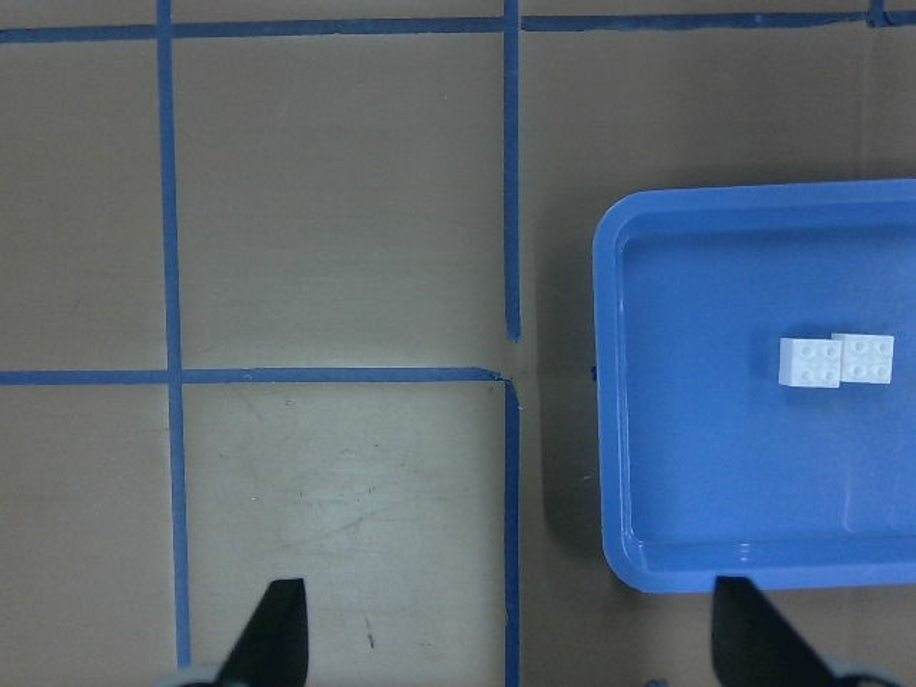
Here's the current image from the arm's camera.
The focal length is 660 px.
[request] gripper to the block at (809, 361) move?? left right up down fwd back
Answer in cm. Reply in plain English.
[reply] For the tool tip to get to the block at (809, 361), move it 21.6 centimeters to the right, 1.5 centimeters up and 28.6 centimeters forward.
